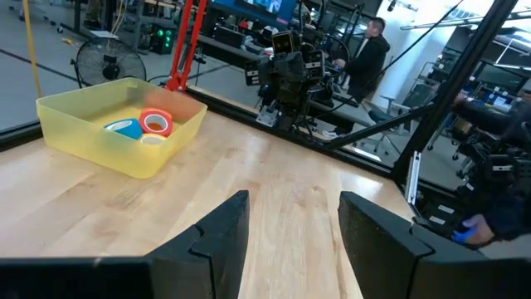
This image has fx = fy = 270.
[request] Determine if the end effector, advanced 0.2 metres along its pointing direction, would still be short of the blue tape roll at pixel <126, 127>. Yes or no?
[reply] yes
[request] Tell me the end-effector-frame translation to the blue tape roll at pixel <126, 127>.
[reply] 9.6 inches left, 2.2 inches down, 13.0 inches forward
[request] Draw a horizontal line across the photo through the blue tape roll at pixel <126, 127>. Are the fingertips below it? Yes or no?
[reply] yes
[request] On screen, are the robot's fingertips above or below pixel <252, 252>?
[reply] above
